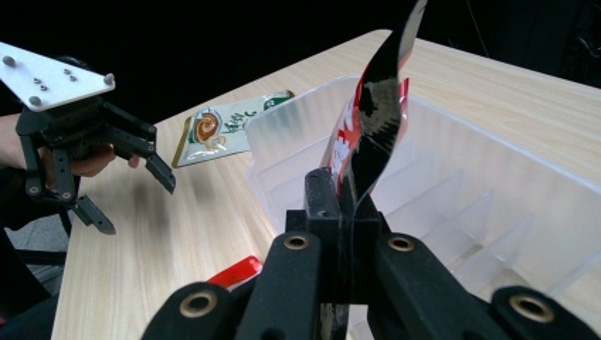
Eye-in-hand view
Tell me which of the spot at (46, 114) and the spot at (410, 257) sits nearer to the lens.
the spot at (410, 257)
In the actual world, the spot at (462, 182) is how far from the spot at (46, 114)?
approx. 346 millimeters
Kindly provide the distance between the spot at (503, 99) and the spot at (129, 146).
approx. 427 millimeters
